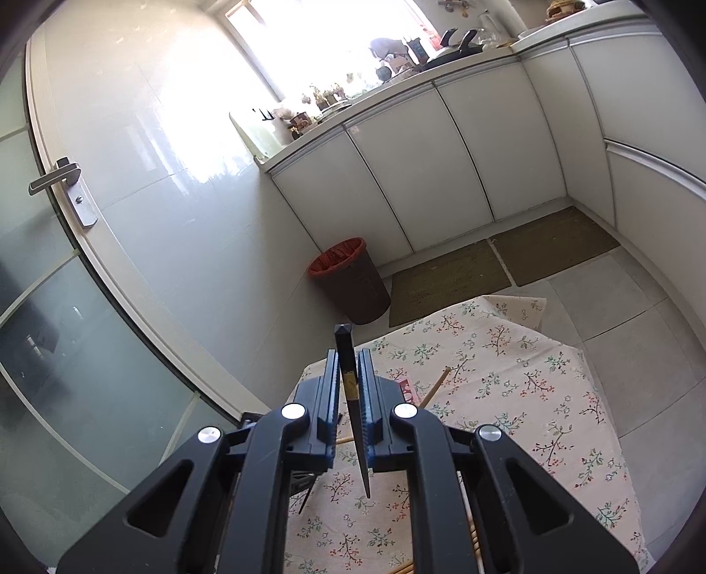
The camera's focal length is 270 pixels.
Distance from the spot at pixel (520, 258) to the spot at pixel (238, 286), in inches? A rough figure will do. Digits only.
40

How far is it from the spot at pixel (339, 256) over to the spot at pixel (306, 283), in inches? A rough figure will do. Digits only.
8

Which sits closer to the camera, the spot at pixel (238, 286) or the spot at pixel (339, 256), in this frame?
spot at pixel (238, 286)

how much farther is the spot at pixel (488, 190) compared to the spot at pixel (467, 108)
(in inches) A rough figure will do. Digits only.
7

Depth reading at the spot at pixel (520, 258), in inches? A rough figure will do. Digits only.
36

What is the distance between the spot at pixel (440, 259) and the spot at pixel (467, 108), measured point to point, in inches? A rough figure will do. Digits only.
27

